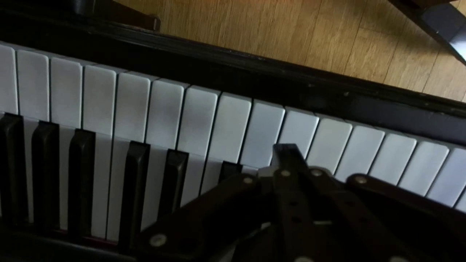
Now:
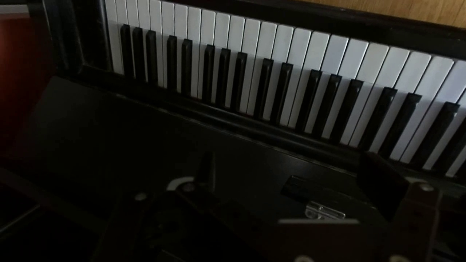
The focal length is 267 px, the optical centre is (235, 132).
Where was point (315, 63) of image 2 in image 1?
[228, 151]
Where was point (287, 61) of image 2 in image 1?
[176, 146]
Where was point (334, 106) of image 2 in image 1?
hidden
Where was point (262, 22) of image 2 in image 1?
[120, 74]
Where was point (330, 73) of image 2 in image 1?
[256, 167]
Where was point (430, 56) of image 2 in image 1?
[414, 140]
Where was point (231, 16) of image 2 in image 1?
[52, 59]
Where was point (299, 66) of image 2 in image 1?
[199, 156]
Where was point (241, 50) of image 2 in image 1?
[81, 125]
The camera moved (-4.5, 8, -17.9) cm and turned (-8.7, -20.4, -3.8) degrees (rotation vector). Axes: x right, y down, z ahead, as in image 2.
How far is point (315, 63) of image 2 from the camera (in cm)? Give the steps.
Same point in image 1: (228, 151)
Lens distortion: small
With the camera's turn undone = (228, 151) rotated by (8.7, 20.4, 3.8) degrees = (327, 113)
Shift in y = 113 − 63 = 50 px
Pixels from centre = 113 − 132 = -19 px
Depth = (focal length × move down − pixels from centre × move ahead) ÷ shift = (267 × 8 − (-19) × (-17.9)) ÷ 50 = (2136 − 340.1) ÷ 50 = 1795.9 ÷ 50 = 35.9 cm
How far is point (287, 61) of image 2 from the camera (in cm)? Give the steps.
Same point in image 1: (176, 146)
Lens distortion: small
With the camera's turn undone = (176, 146) rotated by (8.7, 20.4, 3.8) degrees = (273, 104)
Shift in y = 104 − 61 = 43 px
Pixels from centre = 104 − 132 = -28 px
Depth = (focal length × move down − pixels from centre × move ahead) ÷ shift = (267 × 8 − (-28) × (-17.9)) ÷ 43 = (2136 − 501.2) ÷ 43 = 1634.8 ÷ 43 = 38.0 cm
